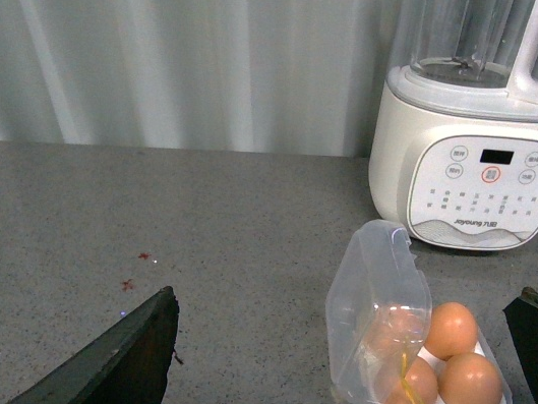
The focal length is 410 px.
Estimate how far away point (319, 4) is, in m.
0.581
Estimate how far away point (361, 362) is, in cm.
21.7
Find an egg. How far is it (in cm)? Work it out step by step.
Pixel: (468, 381)
Edge pixels: (439, 385), (501, 385)
Span in the image = 501 − 439 = 62 px
True span ≈ 4.1 cm
Distance = focal length × true span / span in the image = 410 × 4.1 / 62 = 27.1 cm
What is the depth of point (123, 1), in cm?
57.1
